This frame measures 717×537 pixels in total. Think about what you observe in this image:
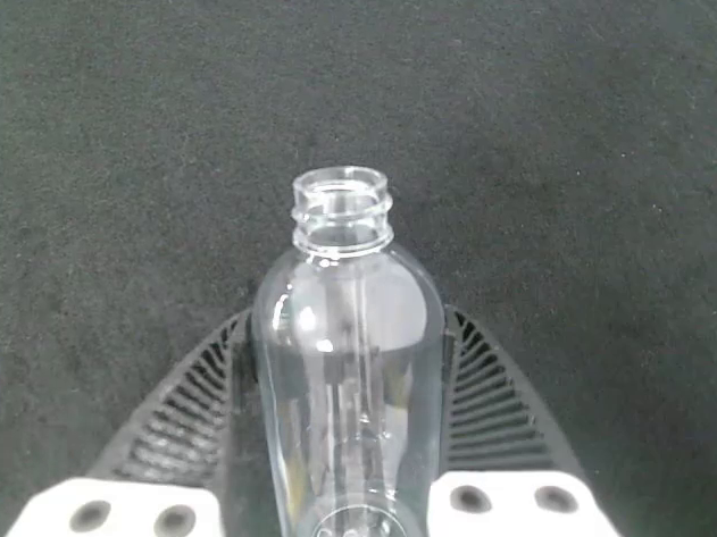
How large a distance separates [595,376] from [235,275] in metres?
0.15

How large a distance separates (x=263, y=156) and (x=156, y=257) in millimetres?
64

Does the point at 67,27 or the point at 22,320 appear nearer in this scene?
the point at 22,320

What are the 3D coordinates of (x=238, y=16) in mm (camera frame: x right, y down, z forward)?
(-58, -122, 248)

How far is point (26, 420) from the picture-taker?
0.679ft

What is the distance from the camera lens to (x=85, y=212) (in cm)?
22.9

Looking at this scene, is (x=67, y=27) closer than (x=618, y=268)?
No

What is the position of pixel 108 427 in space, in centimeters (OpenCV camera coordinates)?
(-9.8, 6.3, 20.3)

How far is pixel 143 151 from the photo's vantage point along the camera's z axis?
23.4 centimetres

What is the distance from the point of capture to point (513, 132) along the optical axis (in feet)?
0.73

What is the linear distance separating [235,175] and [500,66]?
5.00 inches

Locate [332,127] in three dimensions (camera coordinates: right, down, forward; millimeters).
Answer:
(-12, -63, 228)

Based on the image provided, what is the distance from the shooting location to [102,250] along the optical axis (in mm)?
223

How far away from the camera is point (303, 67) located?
0.24m

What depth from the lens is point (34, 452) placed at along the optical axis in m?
0.20

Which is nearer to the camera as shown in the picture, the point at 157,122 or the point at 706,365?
the point at 706,365

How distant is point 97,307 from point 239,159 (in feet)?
0.28

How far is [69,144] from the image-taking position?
0.24 m

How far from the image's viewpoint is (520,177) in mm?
216

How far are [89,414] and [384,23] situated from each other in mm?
213

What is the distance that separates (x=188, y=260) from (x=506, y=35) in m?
0.17
